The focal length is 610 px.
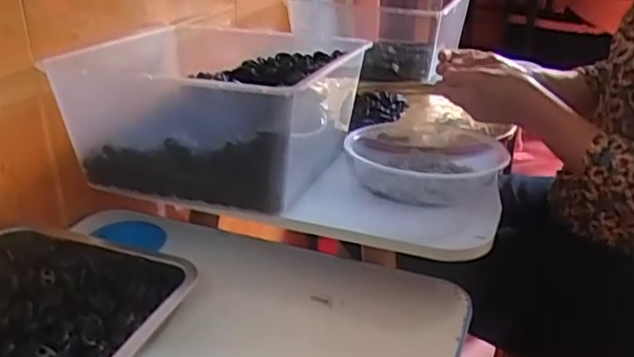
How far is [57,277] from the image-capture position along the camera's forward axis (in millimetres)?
562

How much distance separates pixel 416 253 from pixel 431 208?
87 mm

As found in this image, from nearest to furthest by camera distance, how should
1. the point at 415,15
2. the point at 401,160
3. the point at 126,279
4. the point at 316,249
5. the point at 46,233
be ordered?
1. the point at 126,279
2. the point at 46,233
3. the point at 316,249
4. the point at 401,160
5. the point at 415,15

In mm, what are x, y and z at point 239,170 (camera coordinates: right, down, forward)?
(-78, -8, 617)

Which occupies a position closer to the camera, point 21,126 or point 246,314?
point 246,314

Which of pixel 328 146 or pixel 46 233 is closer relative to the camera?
pixel 46 233

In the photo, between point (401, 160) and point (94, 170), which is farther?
point (401, 160)

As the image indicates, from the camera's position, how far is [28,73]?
2.134 ft

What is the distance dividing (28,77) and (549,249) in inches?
27.67

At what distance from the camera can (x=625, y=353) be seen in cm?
80.8

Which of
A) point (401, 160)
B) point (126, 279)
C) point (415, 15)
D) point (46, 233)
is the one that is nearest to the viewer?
point (126, 279)

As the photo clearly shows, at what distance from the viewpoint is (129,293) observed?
1.874 feet

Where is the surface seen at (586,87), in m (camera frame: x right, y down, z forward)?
(0.435, -0.147, 0.991)

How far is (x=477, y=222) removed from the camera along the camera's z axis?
64.8 cm

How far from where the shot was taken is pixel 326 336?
22.98 inches

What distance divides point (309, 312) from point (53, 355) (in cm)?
23.7

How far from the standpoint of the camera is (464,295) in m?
0.634

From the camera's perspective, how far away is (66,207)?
740mm

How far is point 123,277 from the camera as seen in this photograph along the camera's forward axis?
0.580 m

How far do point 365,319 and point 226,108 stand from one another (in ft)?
0.804

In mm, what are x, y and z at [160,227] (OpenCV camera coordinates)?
(-191, 60, 750)

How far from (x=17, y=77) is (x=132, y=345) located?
0.330 metres

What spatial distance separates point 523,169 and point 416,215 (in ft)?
6.924
